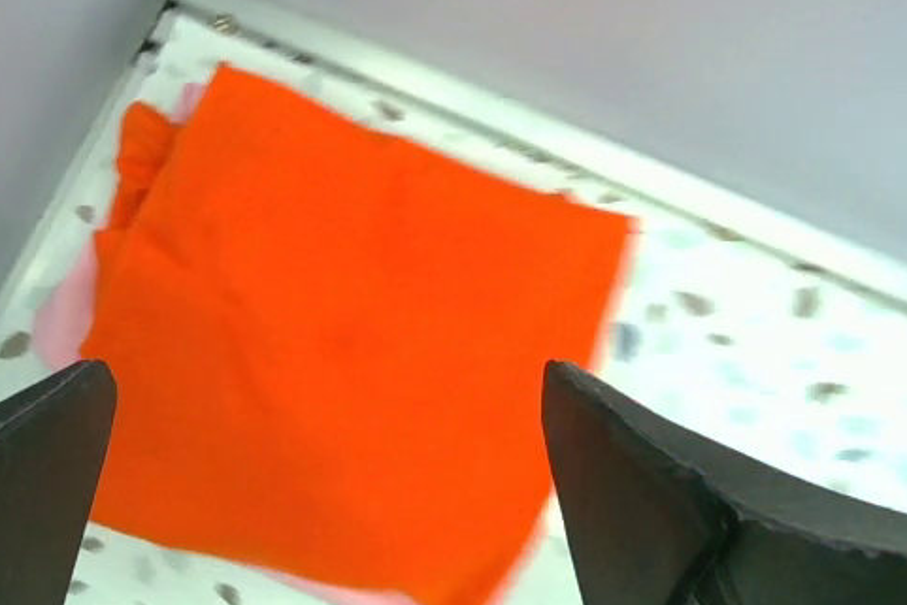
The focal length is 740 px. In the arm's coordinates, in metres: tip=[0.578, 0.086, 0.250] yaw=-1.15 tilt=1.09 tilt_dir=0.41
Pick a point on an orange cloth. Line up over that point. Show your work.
Orange cloth: at (334, 313)
Where the gripper would land: (332, 411)
Error right in the image: about 0.001 m
Error up in the image: about 0.048 m
Image right, in the arm's axes = (cos(yaw), sin(yaw)) = (cos(-1.15), sin(-1.15)) = (0.408, -0.913)
Image up, in the arm's axes = (-sin(yaw), cos(yaw)) = (0.913, 0.408)
Move = error right * image right + error up * image up = 0.001 * (0.408, -0.913) + 0.048 * (0.913, 0.408) = (0.044, 0.019) m
Target = tip + move = (0.578, 0.086) + (0.044, 0.019) = (0.622, 0.105) m
Distance to move = sqrt(0.044^2 + 0.019^2) = 0.048 m
Lined up before the move (within 0.02 m)? 0.048 >= 0.02, so no
